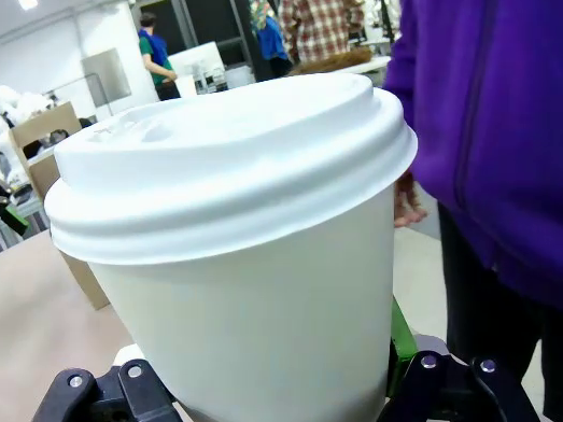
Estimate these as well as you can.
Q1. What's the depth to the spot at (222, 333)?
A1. 70 millimetres

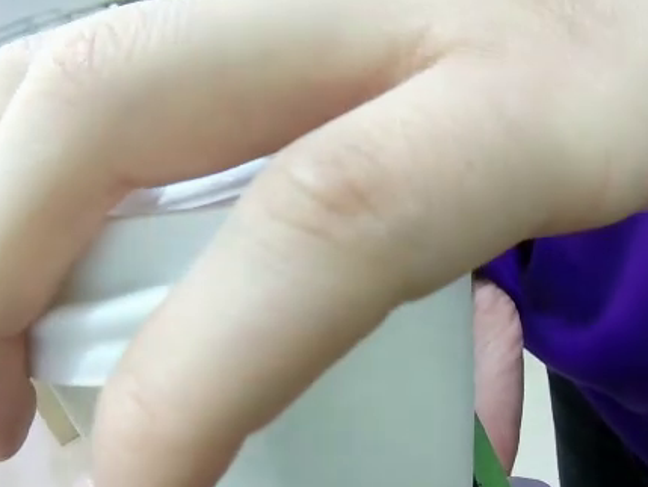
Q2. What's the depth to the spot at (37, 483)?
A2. 340 millimetres

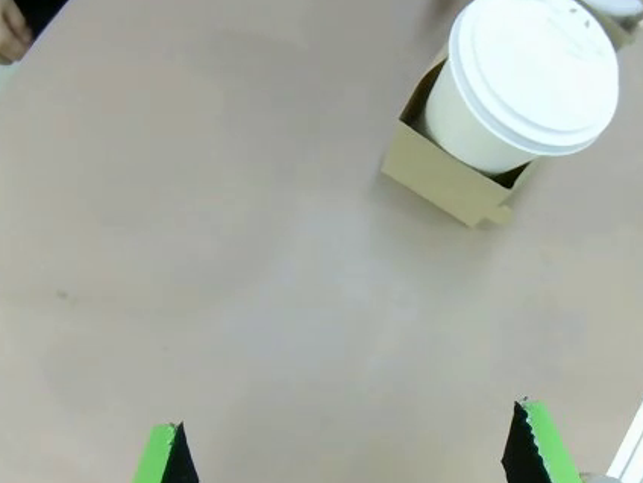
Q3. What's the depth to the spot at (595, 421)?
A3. 376 millimetres

